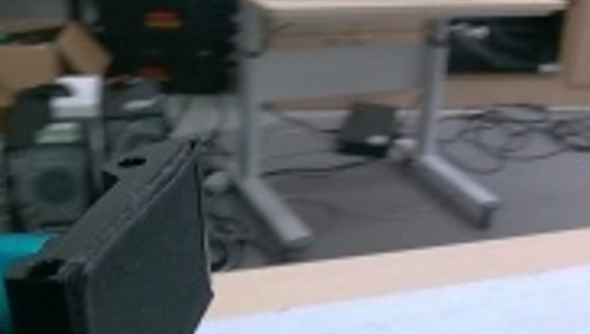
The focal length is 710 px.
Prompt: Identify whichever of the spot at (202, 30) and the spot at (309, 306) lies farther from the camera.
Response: The spot at (202, 30).

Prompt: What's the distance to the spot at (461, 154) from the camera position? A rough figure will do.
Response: 256 centimeters.

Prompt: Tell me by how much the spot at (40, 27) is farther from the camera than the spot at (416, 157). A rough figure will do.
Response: 43 centimeters.

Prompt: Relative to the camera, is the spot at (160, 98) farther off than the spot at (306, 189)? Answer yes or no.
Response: No.

